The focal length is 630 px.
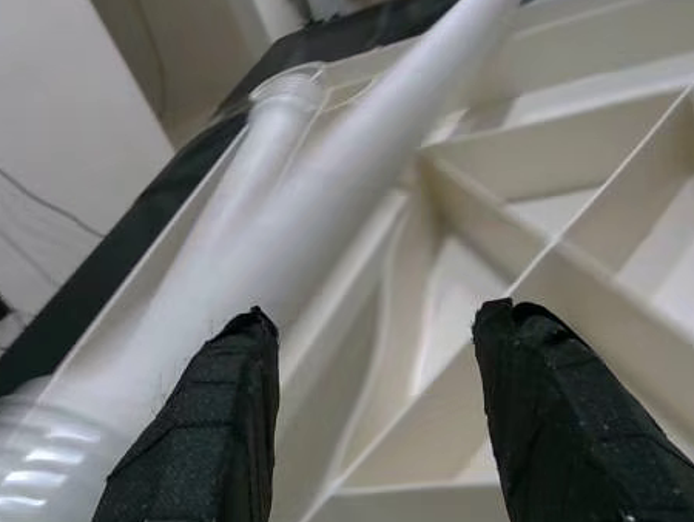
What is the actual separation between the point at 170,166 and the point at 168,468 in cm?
43.8

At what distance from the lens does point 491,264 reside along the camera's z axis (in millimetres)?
213

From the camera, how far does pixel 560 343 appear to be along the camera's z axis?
8.3 cm

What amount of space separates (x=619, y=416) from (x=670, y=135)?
0.493 ft

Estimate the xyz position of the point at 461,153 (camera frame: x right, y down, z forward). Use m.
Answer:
(0.040, -0.037, 0.219)

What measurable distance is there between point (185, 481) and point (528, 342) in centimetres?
4.7

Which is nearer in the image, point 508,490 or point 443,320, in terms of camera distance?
point 508,490

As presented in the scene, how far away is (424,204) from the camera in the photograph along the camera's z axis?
0.762 ft

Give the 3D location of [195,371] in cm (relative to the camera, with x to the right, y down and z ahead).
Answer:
(-2.0, 1.4, 8.1)

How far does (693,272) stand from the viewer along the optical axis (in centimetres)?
17.0

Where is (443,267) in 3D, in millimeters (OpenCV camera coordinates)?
(34, 3, 221)

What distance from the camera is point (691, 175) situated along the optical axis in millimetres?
196

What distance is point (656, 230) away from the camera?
18.4cm

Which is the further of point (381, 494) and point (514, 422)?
point (381, 494)

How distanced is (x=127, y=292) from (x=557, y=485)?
0.219m

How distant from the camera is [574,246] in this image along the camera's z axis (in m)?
0.173

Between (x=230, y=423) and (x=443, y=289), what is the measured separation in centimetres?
15.0

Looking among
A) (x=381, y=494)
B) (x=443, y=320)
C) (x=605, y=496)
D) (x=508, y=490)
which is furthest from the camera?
(x=443, y=320)

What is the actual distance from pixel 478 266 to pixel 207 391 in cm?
15.4

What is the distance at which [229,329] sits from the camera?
0.312ft

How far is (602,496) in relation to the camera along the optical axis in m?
0.064

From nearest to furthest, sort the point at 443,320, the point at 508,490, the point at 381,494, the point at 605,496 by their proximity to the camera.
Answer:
the point at 605,496
the point at 508,490
the point at 381,494
the point at 443,320
